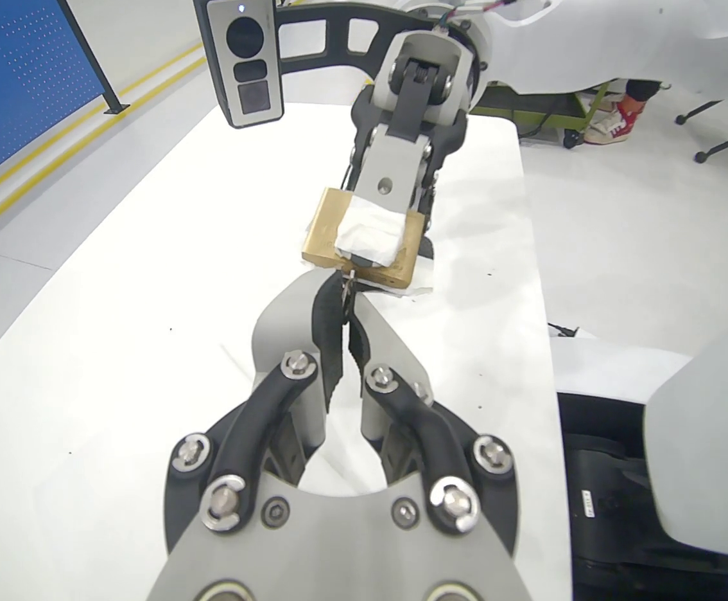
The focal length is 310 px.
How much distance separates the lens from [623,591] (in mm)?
436

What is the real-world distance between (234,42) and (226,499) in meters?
0.182

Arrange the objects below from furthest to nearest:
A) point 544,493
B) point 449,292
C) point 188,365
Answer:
point 449,292, point 188,365, point 544,493

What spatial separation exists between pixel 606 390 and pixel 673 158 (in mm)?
1889

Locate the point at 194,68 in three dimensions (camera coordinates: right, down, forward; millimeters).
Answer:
(-1381, -1894, 2320)

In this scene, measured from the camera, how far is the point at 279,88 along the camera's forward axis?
0.165 metres

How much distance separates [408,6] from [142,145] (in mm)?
2156

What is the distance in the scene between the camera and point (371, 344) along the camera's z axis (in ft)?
0.329

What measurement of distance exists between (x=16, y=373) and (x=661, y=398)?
663 millimetres

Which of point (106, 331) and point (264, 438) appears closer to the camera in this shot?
point (264, 438)

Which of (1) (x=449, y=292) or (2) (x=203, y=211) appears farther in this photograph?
(2) (x=203, y=211)

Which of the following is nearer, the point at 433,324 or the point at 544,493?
the point at 544,493

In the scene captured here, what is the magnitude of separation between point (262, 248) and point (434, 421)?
13.86 inches

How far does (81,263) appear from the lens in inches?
14.48

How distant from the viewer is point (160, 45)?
2.132 metres

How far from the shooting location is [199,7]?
12.0 centimetres

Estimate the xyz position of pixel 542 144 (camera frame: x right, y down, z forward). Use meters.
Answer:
(0.947, -0.824, 1.613)

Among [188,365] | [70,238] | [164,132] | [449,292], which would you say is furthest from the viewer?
[164,132]

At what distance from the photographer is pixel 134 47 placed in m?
1.942

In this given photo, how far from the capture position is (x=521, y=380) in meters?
0.288

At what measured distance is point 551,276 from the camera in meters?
1.137

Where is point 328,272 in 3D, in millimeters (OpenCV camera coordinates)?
(-13, -10, 112)

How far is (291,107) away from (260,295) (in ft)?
1.506
